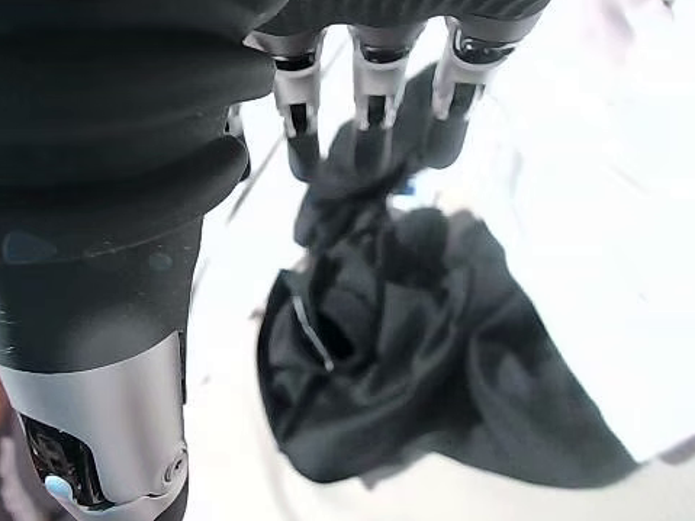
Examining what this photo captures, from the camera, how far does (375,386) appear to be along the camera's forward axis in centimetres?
27.2

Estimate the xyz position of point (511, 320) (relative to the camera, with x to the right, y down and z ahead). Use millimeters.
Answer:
(83, 31, 240)

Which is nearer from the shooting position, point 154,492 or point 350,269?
point 154,492

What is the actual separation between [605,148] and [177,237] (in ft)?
0.863

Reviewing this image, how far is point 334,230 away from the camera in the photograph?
1.362ft

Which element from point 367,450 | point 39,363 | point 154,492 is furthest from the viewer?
point 367,450

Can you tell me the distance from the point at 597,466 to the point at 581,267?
88 mm

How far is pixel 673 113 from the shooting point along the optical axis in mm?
247

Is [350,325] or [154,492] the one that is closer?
[154,492]

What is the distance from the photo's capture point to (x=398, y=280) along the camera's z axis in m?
0.312

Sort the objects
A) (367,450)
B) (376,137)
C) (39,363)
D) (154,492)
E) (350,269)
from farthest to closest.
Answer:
(350,269), (367,450), (376,137), (154,492), (39,363)

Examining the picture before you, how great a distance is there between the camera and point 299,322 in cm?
33.6

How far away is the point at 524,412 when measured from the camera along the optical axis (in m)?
0.218

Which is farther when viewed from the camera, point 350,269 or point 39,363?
point 350,269

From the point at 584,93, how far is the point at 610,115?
0.023 meters

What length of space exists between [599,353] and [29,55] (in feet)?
0.723

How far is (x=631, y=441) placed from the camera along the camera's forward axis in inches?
7.41

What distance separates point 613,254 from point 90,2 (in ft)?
0.751

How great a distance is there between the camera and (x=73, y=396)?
6.1 cm

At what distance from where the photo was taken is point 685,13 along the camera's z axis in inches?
10.43

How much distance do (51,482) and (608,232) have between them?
240 millimetres

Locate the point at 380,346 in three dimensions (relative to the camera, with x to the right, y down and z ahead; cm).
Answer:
(2.1, 5.3, 28.2)

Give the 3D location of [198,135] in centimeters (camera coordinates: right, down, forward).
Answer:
(-2.1, -1.8, 6.4)
